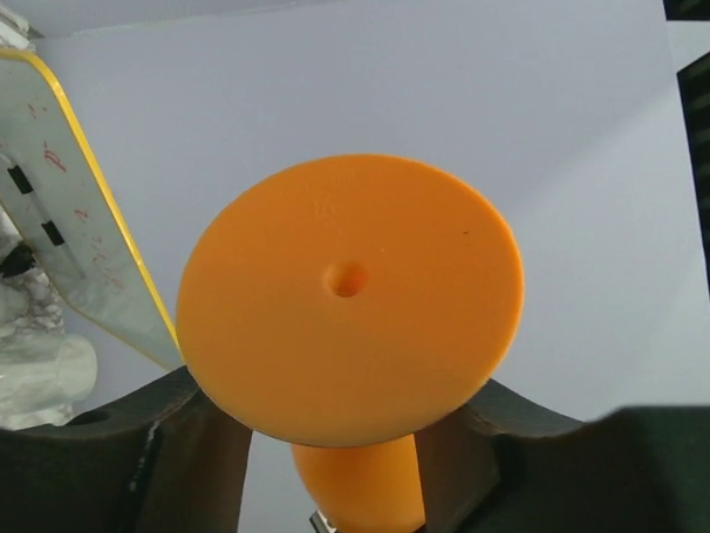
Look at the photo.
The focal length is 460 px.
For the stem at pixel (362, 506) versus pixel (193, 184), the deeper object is pixel (193, 184).
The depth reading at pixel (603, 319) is 67.0 centimeters.
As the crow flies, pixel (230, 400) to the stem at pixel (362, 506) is 12.5 centimeters.
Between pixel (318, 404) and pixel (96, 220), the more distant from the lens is pixel (96, 220).
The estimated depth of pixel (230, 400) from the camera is 7.3 centimeters.
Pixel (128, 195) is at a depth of 70.8 centimeters.
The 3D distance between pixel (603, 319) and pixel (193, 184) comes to 64.8 centimeters.
